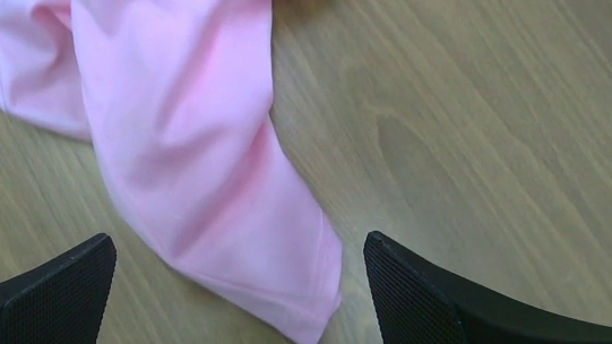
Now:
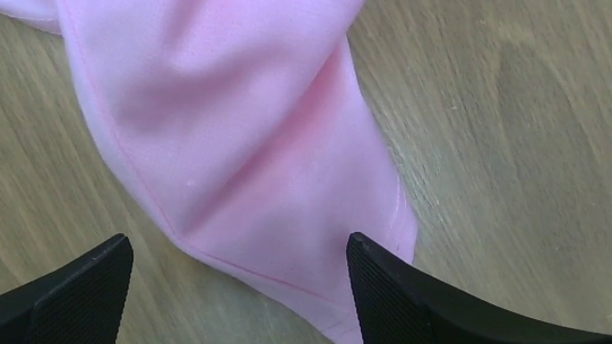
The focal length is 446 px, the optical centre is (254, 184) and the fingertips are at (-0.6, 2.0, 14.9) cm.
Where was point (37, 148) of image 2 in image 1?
[67, 221]
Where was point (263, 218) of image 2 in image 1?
[228, 241]
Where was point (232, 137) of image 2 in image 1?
[201, 186]
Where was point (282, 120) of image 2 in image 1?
[233, 174]
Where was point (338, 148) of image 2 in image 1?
[273, 191]
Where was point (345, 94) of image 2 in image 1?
[272, 157]
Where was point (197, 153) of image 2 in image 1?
[179, 197]
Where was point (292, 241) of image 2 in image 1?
[250, 257]
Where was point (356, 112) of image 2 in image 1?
[282, 166]
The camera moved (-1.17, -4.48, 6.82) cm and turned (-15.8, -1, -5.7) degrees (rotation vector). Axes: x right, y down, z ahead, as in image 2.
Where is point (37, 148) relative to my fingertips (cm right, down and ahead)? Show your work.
Match in image 1: (67, 221)
Lens distortion: small
Without the rotation = (67, 221) rotated by (15.8, 1, 5.7) degrees = (76, 78)
Disparity in y = 78 - 148 = -70 px
Pixels from centre = 78 - 184 = -106 px
Depth = (focal length * move down - pixels from centre * move ahead) / disparity = (446 * (-4.48) - (-106) * 6.82) / (-70) = (-1998.08 - (-722.92)) / (-70) = -1275.16 / (-70) = 18.2 cm
Right of the camera = (x - centre x) * depth / focal length = (37 - 254) * 18.2 / 446 = -8.9 cm
Down from the camera = (y - centre y) * depth / focal length = (148 - 184) * 18.2 / 446 = -1.5 cm
From the fingertips = (right, down, depth) - fingertips = (-8.9, -1.5, 18.2) - (-0.6, 2.0, 14.9) = (-8.3, -3.5, 3.3) cm
Between the fingers? no
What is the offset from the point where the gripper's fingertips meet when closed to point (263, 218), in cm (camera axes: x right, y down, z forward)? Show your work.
Match in image 1: (228, 241)
Lens distortion: small
Without the rotation = (228, 241) rotated by (15.8, 1, 5.7) degrees = (236, 115)
Disparity in y = 115 - 218 = -103 px
Pixels from centre = 115 - 184 = -69 px
Depth = (focal length * move down - pixels from centre * move ahead) / disparity = (446 * (-4.48) - (-69) * 6.82) / (-103) = (-1998.08 - (-470.58)) / (-103) = -1527.5 / (-103) = 14.8 cm
Right of the camera = (x - centre x) * depth / focal length = (263 - 254) * 14.8 / 446 = 0.3 cm
Down from the camera = (y - centre y) * depth / focal length = (218 - 184) * 14.8 / 446 = 1.1 cm
From the fingertips = (right, down, depth) - fingertips = (0.3, 1.1, 14.8) - (-0.6, 2.0, 14.9) = (0.9, -0.9, -0.1) cm
Between the fingers? maybe
